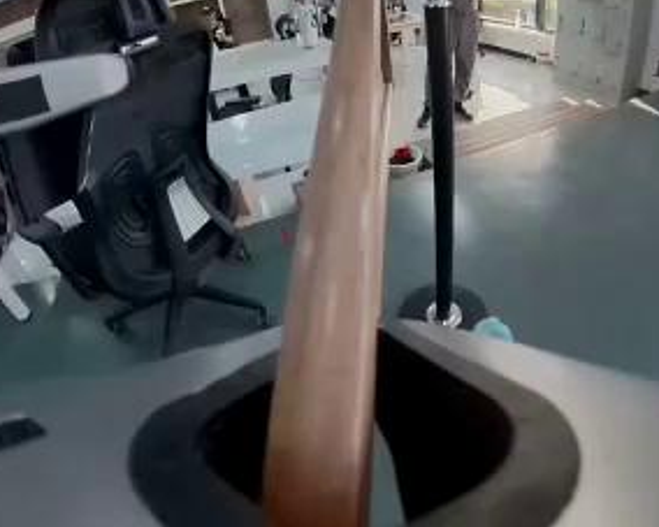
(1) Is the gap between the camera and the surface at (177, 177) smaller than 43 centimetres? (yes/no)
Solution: No.
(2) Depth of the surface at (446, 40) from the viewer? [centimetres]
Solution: 55.5 centimetres.
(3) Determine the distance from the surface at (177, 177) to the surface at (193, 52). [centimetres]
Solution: 32.9 centimetres.
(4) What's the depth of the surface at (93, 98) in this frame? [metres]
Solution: 0.151 metres.
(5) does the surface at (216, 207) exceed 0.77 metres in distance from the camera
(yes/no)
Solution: Yes.
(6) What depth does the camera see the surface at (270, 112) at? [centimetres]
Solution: 191.9 centimetres.
